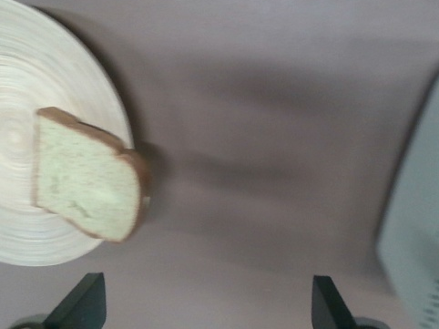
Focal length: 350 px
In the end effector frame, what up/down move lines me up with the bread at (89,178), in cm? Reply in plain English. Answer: A correction of 1.3 cm up.
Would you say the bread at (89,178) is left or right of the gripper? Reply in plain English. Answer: Looks like left.
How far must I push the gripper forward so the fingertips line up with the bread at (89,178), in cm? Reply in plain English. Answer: 20.1 cm forward.
